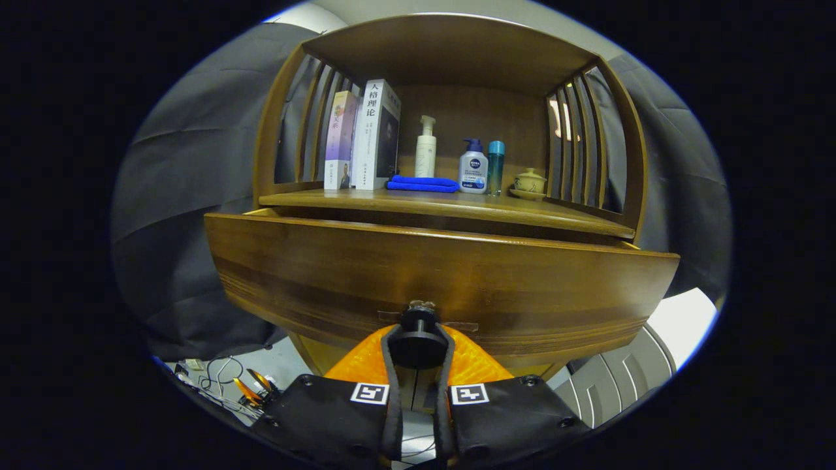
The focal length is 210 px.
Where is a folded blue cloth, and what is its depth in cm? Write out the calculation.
Pixel: (423, 184)
Endpoints: (388, 182), (458, 186)
Size in pixels = sqrt((458 - 388)^2 + (186 - 182)^2) = 70 px
True size: about 12.8 cm
Depth = focal length * true size / size in pixels = 210 * 12.8 / 70 = 38.4 cm
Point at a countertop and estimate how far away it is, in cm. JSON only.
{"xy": [457, 206], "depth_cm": 20.3}
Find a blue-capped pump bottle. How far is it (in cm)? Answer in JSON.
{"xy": [473, 167], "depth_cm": 39.6}
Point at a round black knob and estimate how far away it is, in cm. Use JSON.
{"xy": [418, 339], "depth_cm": 11.0}
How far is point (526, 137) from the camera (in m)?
0.451
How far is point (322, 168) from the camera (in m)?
0.378
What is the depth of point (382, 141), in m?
0.362
